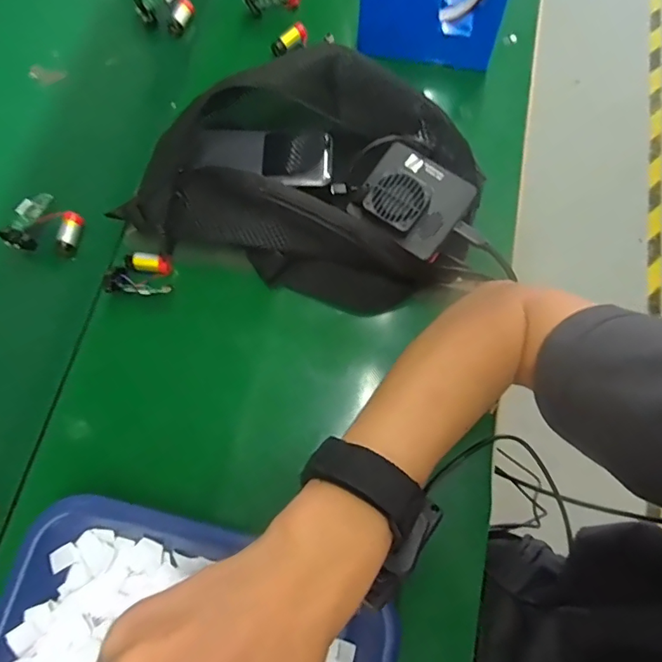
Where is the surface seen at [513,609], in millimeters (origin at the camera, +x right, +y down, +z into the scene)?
(140, 213, 362)

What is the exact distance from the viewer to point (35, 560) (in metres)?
0.310

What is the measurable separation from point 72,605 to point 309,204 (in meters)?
0.324

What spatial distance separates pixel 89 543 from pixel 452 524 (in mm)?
266

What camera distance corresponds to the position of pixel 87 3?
82.6 centimetres

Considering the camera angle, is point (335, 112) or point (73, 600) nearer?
point (73, 600)

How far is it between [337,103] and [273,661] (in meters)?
0.373

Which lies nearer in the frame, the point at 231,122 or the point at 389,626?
the point at 389,626

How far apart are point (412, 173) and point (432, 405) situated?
0.206 meters

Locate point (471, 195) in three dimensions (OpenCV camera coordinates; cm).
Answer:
(10.9, -10.4, 37.9)

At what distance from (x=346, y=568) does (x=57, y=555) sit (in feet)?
0.759

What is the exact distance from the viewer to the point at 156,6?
0.515m

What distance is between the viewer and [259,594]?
17.8cm

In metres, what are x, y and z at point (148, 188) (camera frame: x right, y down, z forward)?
(-0.154, -0.119, 0.408)

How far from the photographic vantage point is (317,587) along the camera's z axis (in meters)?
0.195

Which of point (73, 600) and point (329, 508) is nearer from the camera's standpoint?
point (329, 508)

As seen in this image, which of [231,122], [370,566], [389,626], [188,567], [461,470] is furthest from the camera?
[231,122]

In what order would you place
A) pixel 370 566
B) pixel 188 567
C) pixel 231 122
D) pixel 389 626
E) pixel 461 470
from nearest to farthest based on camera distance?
pixel 370 566 → pixel 389 626 → pixel 188 567 → pixel 461 470 → pixel 231 122

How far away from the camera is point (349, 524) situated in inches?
8.52

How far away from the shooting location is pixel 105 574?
322 millimetres

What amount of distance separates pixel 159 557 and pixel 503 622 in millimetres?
260

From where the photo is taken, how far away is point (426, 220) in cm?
37.8

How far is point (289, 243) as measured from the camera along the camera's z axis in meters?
0.400
